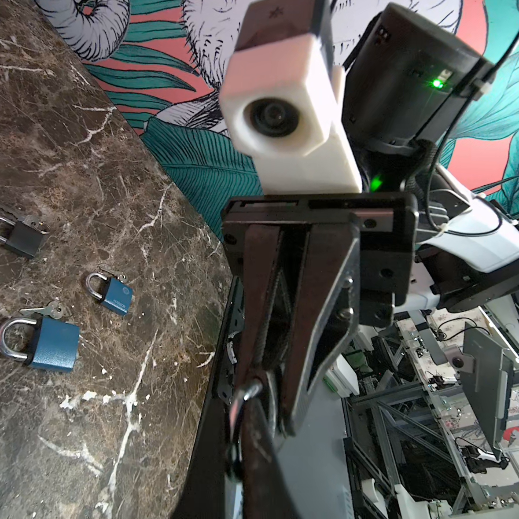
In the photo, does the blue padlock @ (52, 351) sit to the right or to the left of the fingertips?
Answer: left
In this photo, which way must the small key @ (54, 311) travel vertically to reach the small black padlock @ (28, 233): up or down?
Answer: up
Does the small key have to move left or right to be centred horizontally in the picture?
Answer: right
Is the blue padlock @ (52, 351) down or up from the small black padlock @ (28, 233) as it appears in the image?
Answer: down
